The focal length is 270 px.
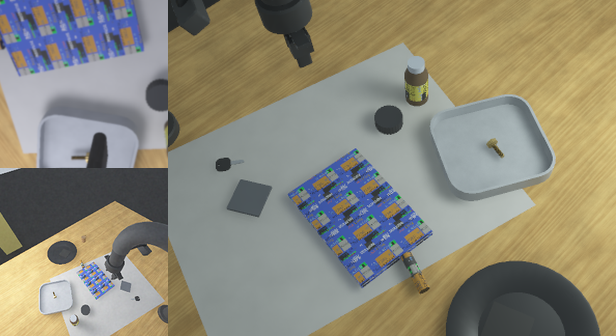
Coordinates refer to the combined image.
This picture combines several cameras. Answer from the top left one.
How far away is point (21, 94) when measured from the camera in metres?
0.49

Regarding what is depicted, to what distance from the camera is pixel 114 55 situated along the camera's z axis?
1.349 ft

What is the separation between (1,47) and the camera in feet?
1.43

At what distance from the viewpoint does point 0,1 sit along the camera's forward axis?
1.334 ft

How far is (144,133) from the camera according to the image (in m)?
0.48

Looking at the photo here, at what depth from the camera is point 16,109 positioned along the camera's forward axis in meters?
0.51

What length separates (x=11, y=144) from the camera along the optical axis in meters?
0.56

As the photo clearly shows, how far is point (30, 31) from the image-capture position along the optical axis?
420mm

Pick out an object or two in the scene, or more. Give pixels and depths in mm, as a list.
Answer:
- book (66,16): 396 mm
- tray (77,142): 520 mm
- cap (161,95): 417 mm
